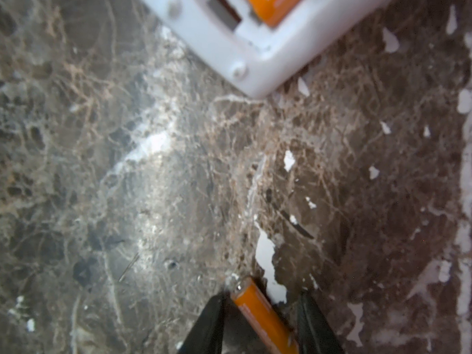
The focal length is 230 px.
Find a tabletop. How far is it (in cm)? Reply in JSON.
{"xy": [77, 178], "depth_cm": 9.0}
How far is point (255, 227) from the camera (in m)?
0.093
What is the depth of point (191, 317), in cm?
9.8
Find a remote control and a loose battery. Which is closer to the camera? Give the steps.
Remote control: at (190, 12), depth ≈ 5.0 cm
Loose battery: at (267, 322), depth ≈ 9.1 cm
Comparison: 5.0 < 9.1
Answer: remote control
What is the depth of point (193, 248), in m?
0.094
